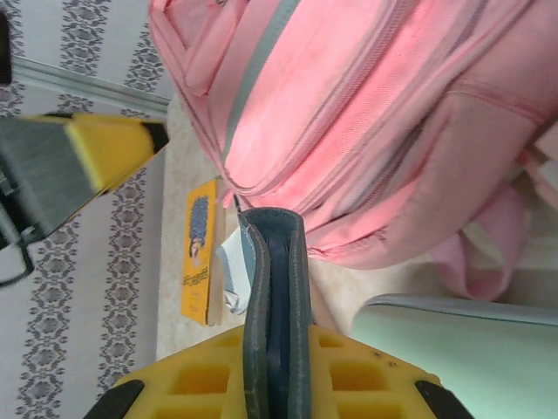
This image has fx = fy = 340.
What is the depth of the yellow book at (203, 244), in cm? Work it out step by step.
Real size ≈ 20.8 cm
Edges: (201, 323), (206, 183)
Apparent size = √((206 − 201)² + (323 − 183)²) = 140 px
Distance = focal length × real size ÷ apparent size = 340 × 20.8 ÷ 140 = 50.5 cm
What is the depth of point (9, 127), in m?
0.157
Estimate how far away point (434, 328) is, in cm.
16.6
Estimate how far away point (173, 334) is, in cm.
64.8
